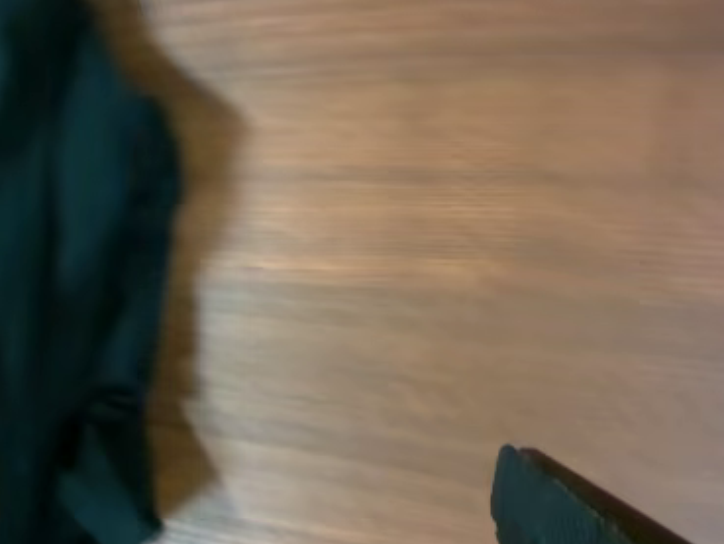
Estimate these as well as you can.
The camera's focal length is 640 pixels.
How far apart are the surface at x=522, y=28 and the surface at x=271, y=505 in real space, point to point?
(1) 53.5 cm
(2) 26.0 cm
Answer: 2
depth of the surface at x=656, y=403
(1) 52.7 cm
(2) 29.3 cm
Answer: 2
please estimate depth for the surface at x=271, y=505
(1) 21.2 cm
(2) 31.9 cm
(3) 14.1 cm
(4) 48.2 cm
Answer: 2
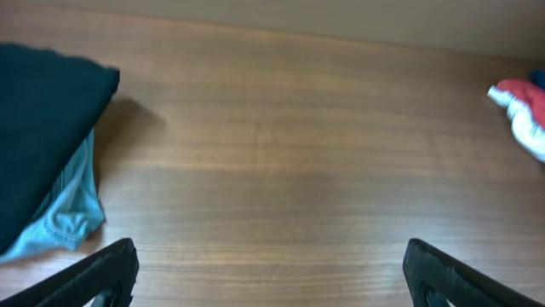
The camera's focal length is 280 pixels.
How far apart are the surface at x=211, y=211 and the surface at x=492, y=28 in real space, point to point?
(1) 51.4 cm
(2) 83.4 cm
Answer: 2
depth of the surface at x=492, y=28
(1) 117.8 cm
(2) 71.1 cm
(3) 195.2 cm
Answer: 2
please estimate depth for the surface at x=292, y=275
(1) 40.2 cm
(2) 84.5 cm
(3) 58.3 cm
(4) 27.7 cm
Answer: 1
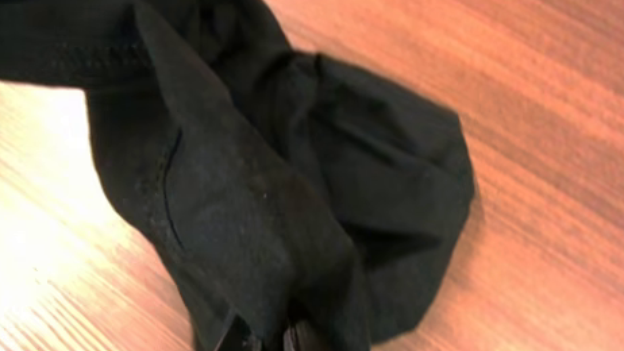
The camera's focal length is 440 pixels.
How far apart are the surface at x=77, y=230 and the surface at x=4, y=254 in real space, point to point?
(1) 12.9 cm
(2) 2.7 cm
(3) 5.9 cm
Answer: 3
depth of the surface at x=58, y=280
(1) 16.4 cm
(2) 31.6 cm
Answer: 2
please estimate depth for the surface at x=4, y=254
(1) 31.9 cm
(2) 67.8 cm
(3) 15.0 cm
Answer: 1
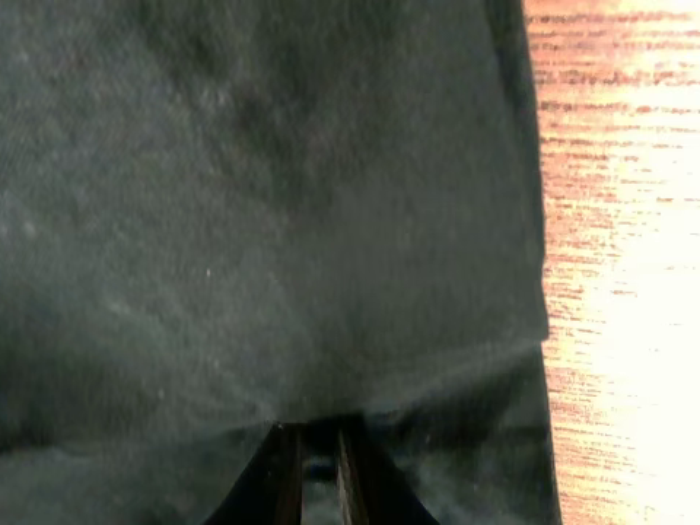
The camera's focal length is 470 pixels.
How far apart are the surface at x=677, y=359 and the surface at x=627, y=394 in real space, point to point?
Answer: 1.1 cm
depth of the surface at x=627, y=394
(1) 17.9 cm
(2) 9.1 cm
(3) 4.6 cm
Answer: 2
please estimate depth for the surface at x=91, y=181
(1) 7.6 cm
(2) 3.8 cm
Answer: 1
